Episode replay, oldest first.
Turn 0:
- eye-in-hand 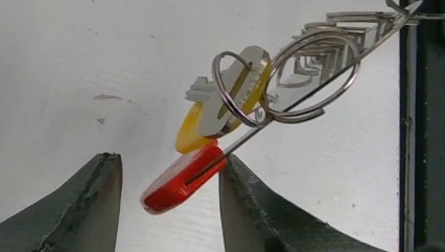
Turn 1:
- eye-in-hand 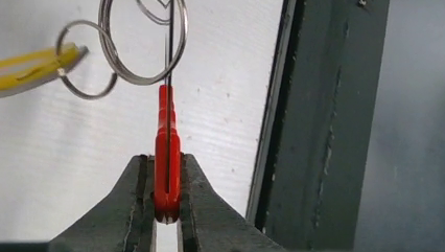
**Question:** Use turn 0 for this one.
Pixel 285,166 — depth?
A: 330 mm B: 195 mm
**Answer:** A

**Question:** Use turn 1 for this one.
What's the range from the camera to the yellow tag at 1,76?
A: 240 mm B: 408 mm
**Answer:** A

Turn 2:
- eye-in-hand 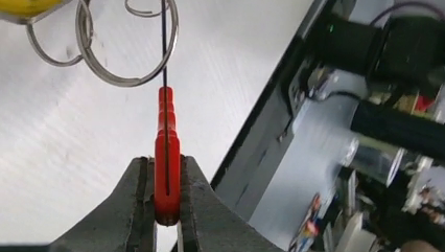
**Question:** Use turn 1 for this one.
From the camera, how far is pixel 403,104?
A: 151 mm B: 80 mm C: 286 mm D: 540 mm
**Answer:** D

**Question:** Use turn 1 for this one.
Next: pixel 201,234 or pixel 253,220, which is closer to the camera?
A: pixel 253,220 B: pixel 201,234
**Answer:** B

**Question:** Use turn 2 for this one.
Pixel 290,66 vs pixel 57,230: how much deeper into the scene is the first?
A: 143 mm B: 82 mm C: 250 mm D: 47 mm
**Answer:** C

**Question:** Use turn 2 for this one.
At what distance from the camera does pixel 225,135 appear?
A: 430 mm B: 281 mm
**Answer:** A

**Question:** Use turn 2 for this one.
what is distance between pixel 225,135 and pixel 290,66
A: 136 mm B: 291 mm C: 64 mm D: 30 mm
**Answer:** A

